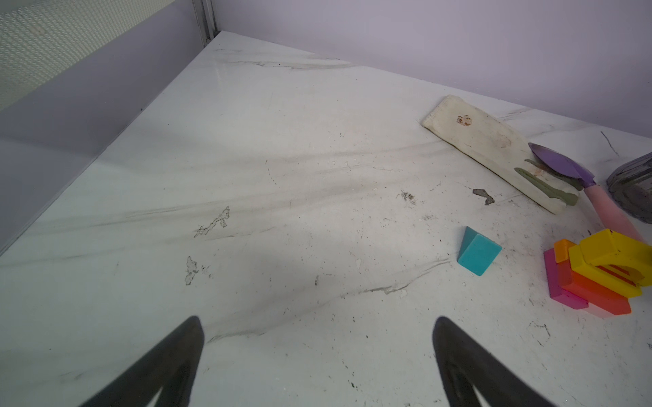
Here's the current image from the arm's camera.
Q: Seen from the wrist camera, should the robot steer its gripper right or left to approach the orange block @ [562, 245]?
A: Right
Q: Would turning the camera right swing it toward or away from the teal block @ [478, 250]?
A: Toward
